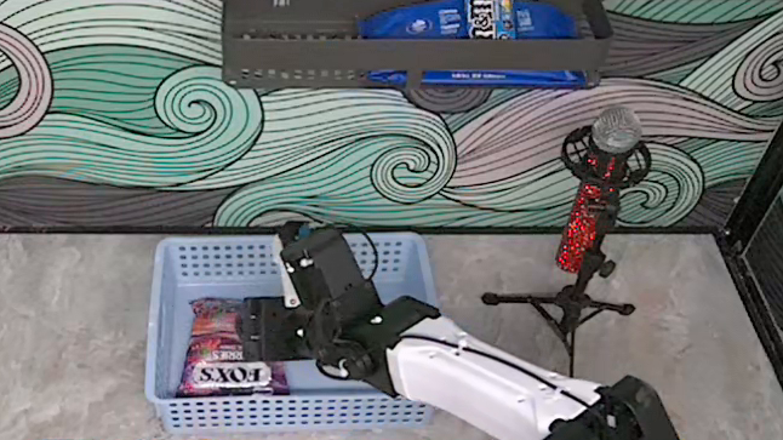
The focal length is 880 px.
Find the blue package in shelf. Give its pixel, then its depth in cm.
(432, 18), 94.9 cm
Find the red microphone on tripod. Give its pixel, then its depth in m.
(601, 159), 0.977 m
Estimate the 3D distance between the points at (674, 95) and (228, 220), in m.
0.61
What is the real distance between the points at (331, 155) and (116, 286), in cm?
33.9
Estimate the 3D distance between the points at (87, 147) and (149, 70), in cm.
16.2
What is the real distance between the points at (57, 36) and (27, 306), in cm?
34.5
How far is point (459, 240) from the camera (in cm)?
123.2
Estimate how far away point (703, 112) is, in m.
1.13
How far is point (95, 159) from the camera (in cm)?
121.6
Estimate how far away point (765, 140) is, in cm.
115.5
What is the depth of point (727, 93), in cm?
110.9
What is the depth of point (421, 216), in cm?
125.6
